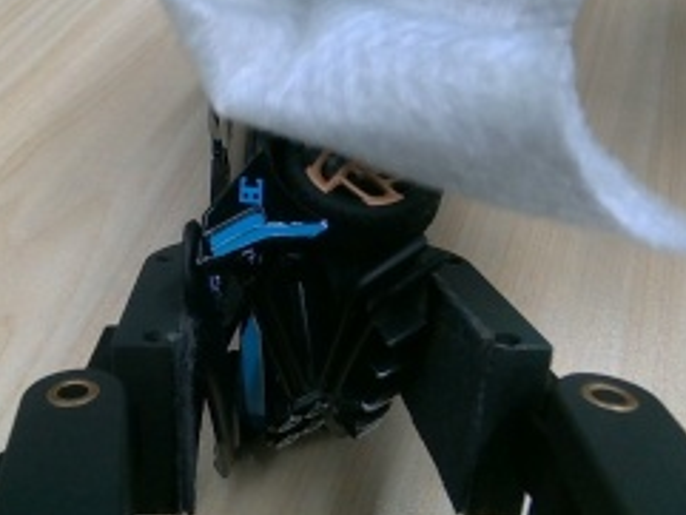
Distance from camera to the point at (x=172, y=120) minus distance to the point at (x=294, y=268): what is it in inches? by 3.5 inches
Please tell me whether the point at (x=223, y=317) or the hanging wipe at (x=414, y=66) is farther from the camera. The point at (x=223, y=317), I'd say.
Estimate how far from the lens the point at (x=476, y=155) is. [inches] About 3.1 inches.
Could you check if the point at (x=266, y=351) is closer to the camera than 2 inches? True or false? False.
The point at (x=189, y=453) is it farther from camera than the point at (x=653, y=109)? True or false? False.
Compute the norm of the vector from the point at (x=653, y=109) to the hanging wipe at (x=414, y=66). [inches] I'd say 6.0 inches.
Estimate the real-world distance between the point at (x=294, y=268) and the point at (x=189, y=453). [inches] Roughly 1.2 inches.
